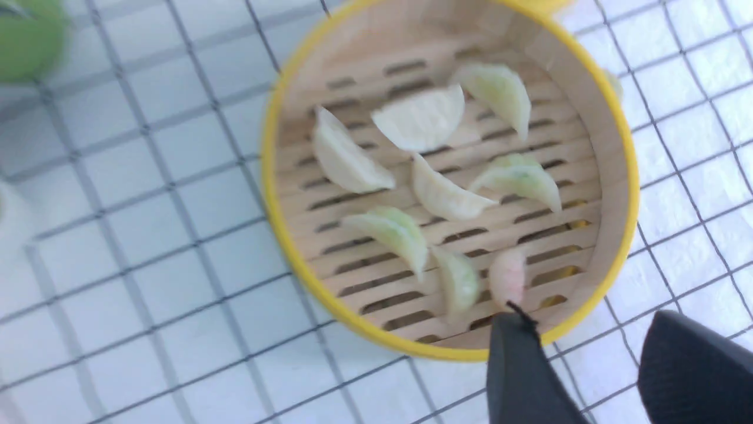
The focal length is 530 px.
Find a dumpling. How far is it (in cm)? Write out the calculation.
Location: (351, 169)
Edges: (326, 176), (358, 145)
Span in the image = sqrt((358 - 326)^2 + (176 - 145)^2) = 45 px
Actual span: about 2.7 cm
Depth = focal length * actual span / span in the image = 530 * 2.7 / 45 = 31.8 cm
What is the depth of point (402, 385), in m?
0.35
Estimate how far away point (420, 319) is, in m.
0.33
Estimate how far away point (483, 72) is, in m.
0.33
